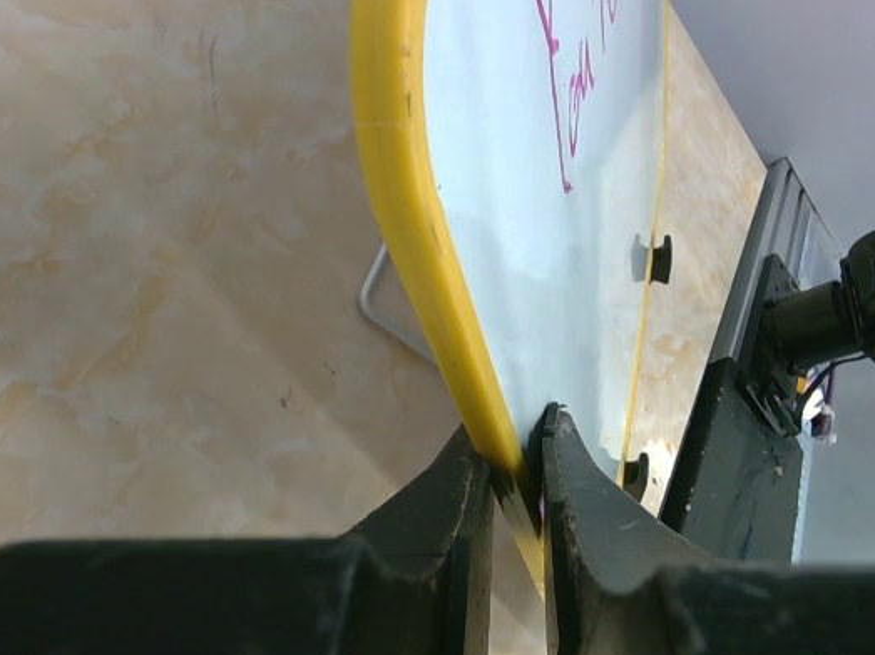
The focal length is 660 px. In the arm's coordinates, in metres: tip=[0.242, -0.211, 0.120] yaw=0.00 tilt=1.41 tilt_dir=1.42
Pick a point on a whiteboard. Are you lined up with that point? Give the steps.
Whiteboard: at (542, 67)
Where the gripper would land if lowered vertically: (301, 510)
Offset right in the picture ≈ -0.038 m (measured parallel to the ground, though from here the point appears right of the landing spot)
Offset up in the picture ≈ 0.046 m
Picture right, in the arm's axes = (cos(yaw), sin(yaw)) = (cos(0.00), sin(0.00)) = (1.000, 0.000)
Picture up, in the arm's axes = (-sin(yaw), cos(yaw)) = (0.000, 1.000)
Move = offset right * picture right + offset up * picture up = -0.038 * (1.000, 0.000) + 0.046 * (0.000, 1.000) = (-0.038, 0.046) m
New position = tip + move = (0.242, -0.211) + (-0.038, 0.046) = (0.204, -0.165) m
Distance to move = sqrt((-0.038)^2 + 0.046^2) = 0.060 m
Lined up (within 0.02 m)? 0.060 >= 0.02, so no
